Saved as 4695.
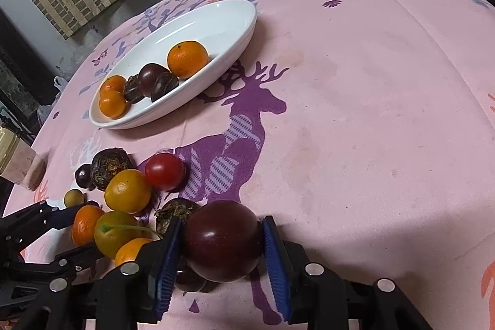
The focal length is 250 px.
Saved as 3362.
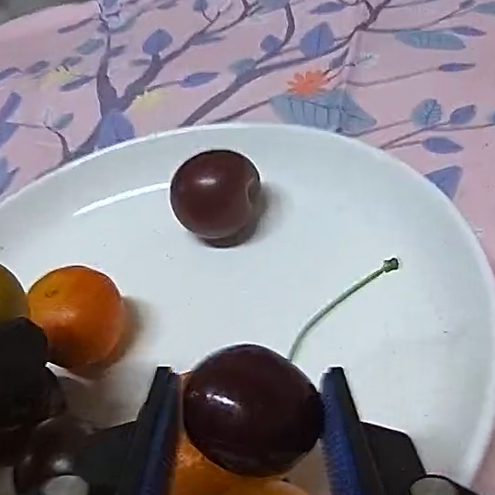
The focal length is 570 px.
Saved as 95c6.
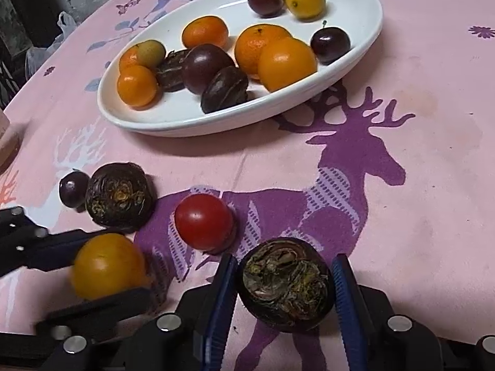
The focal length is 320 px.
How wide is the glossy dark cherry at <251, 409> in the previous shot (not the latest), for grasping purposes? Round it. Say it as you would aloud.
One inch
